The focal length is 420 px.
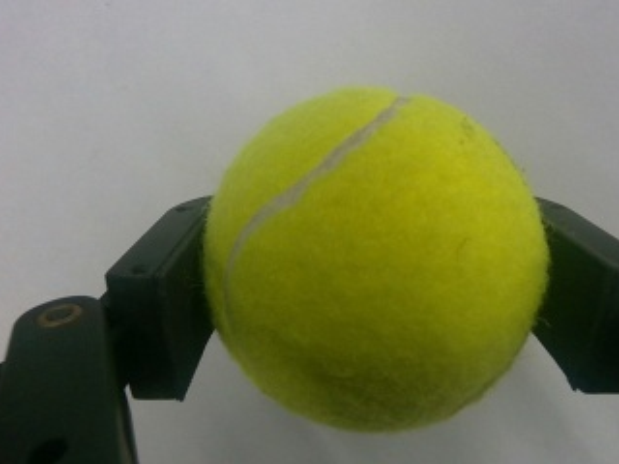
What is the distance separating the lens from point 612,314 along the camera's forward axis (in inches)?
2.77

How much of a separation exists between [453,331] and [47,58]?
0.605ft

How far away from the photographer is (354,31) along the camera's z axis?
0.15m

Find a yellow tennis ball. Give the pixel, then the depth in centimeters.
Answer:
(374,256), 6.5 centimeters

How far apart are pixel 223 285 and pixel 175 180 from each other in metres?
0.09

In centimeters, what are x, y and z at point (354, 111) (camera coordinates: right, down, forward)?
(0.8, -2.1, 7.2)

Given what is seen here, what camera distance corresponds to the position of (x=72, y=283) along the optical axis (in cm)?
16.5

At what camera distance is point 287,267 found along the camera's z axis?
6.8 cm

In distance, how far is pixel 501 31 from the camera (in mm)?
144

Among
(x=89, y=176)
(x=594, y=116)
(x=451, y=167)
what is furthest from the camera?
(x=89, y=176)

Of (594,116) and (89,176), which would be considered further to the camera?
(89,176)

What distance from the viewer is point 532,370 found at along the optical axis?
137mm

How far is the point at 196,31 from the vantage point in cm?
16.1

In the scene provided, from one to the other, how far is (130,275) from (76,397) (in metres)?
0.02

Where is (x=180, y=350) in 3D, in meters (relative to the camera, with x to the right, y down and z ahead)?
(-0.023, 0.022, 0.078)

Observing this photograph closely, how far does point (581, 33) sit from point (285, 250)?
14.1 cm

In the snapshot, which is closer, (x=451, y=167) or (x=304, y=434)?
(x=451, y=167)

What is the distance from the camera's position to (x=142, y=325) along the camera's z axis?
7.4 cm
